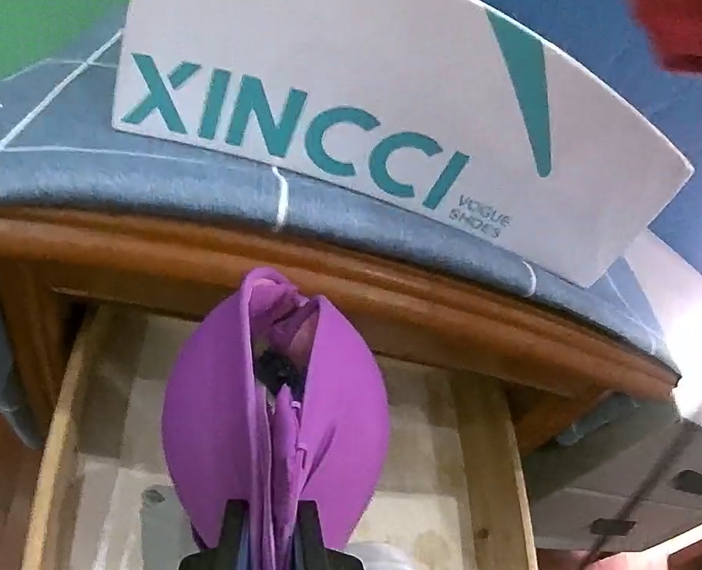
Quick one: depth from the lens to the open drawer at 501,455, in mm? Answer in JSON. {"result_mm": 399}
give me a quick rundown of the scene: The gripper is holding a purple fabric item over an open wooden drawer. Above the drawer is a wooden top covered with a blue cloth with white lines, and a white XINCCI shoe box sits on it.
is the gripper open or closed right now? It looks closed on the purple item, with the jaws pinching it between them.
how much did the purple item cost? Can't tell from the photo.
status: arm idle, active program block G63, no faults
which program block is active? G63
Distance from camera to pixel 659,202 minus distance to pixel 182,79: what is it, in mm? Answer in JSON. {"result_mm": 46}
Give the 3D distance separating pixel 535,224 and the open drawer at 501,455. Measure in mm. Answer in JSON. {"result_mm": 237}
